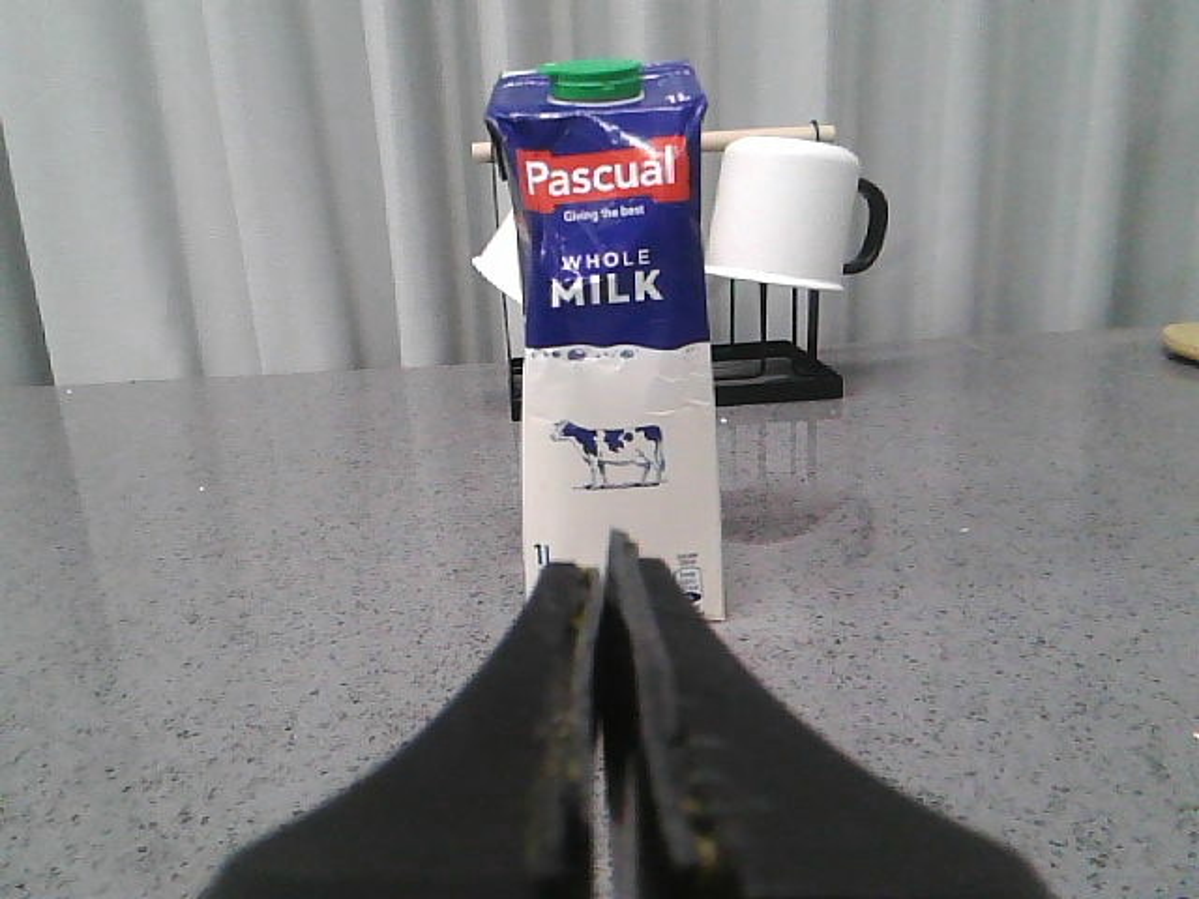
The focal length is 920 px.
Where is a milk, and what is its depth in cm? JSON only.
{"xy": [615, 339], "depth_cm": 30.7}
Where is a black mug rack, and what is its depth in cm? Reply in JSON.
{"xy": [789, 366], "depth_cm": 70.4}
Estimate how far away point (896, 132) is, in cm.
76.0
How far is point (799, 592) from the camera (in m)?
0.37
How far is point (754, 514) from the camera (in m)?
0.45
